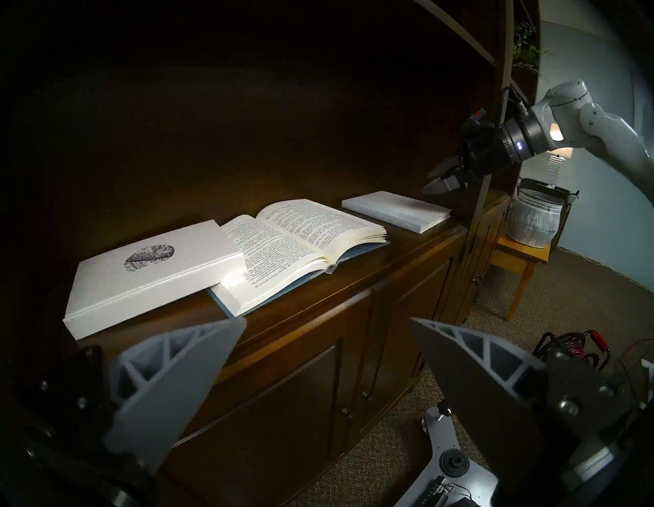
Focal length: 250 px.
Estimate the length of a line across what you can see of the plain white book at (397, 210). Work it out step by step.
Physical size ≈ 23.9 cm
Edges: (356, 197), (439, 223)
Size in pixels = √((439 - 356)² + (223 - 197)²) = 87 px
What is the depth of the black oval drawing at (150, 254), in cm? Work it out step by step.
Physical size ≈ 7.4 cm
Edges: (123, 265), (173, 247)
Size in pixels = √((173 - 123)² + (265 - 247)²) = 53 px
Distance from the camera = focal length × physical size / size in pixels = 250 × 7.4 / 53 = 34.9 cm
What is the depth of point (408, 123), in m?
0.704
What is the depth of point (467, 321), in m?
1.383
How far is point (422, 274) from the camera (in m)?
0.513
